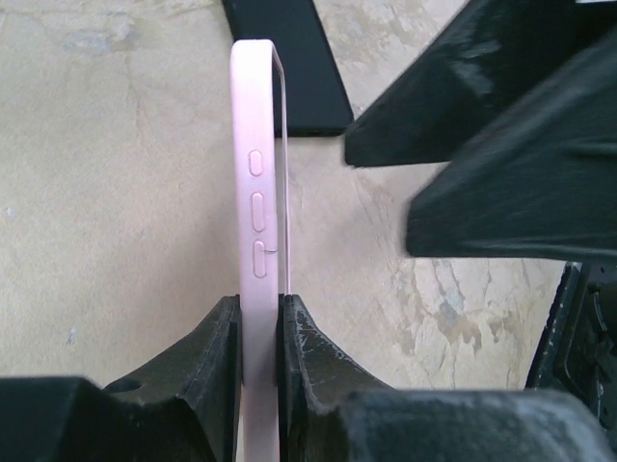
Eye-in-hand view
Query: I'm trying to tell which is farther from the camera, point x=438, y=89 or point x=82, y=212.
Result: Point x=82, y=212.
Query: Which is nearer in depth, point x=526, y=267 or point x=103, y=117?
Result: Point x=103, y=117.
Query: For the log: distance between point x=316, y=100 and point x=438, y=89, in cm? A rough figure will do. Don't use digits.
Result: Fifteen centimetres.
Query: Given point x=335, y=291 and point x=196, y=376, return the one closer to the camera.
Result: Point x=196, y=376.
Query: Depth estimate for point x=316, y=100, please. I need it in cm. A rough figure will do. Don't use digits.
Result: Twenty-eight centimetres.
